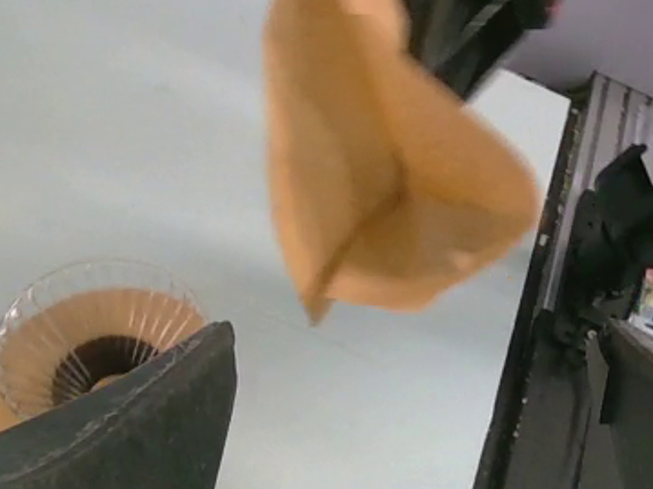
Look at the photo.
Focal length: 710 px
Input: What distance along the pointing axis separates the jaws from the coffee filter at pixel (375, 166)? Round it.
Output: about 8 centimetres
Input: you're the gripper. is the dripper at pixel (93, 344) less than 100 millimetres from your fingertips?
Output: no
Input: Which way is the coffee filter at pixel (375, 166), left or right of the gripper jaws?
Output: left
